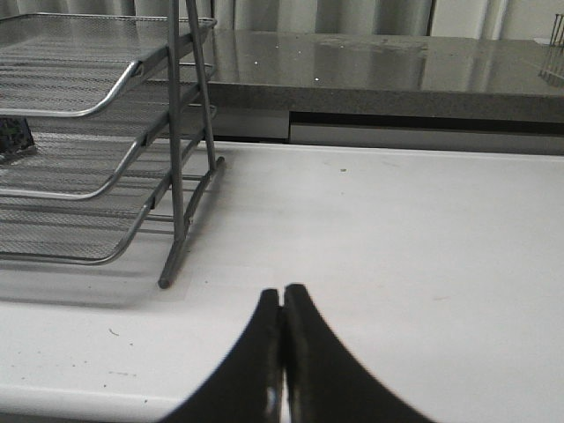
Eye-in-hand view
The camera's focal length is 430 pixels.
Figure out whether the surface at (224, 303) or the surface at (337, 225) is nearer the camera.
[1] the surface at (224, 303)
[2] the surface at (337, 225)
1

What's the distance from my viewpoint to the surface at (545, 257)?
[1] 213 cm
[2] 44 cm
[3] 75 cm
[4] 126 cm
2

Tell me the distance from the viewpoint to the surface at (100, 106).
[1] 31 cm
[2] 21 cm
1

For this image, is the surface at (454, 153) less than 150 cm away from the camera?
[1] Yes
[2] No
1

